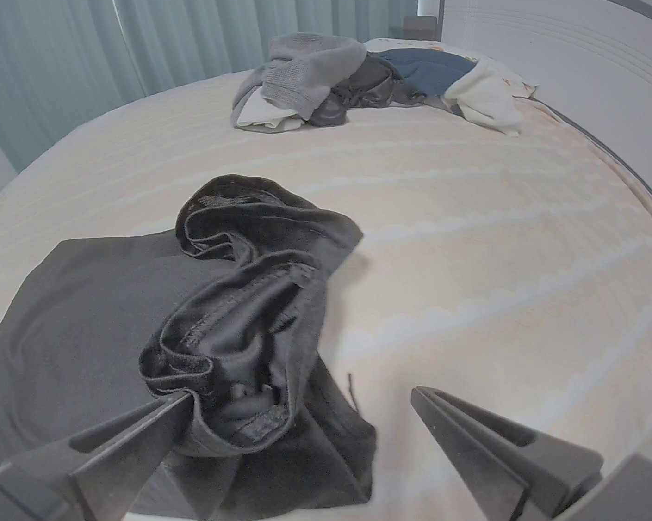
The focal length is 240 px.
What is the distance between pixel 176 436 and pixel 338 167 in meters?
0.256

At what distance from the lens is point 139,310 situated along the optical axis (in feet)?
0.376

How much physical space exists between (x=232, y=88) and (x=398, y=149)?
63.9 cm

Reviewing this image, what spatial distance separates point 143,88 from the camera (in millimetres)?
1052

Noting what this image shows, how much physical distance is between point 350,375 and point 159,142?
18.72 inches

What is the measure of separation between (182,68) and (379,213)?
165.2cm

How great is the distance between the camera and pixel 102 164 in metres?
0.329

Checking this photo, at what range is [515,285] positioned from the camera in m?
0.154

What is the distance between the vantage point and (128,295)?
0.394 ft

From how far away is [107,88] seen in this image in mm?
957

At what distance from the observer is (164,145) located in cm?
33.5

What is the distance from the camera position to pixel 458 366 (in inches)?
4.68

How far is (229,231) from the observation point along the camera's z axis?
0.139 m

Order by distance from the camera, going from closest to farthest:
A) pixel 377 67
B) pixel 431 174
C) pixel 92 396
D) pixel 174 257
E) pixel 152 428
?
1. pixel 152 428
2. pixel 92 396
3. pixel 174 257
4. pixel 431 174
5. pixel 377 67

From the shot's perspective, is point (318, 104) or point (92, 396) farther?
point (318, 104)

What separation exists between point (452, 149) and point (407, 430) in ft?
1.060

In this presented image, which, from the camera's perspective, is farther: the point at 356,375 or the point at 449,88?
the point at 449,88

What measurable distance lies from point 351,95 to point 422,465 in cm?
48.6

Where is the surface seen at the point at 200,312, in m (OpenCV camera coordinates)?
(-0.058, 0.024, 0.101)

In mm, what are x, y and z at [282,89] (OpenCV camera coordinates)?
(-52, -229, 279)

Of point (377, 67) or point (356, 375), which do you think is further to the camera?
point (377, 67)

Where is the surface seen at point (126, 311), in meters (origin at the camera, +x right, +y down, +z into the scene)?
(-0.121, 0.030, 0.115)

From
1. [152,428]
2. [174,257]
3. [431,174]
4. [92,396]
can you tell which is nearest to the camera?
[152,428]
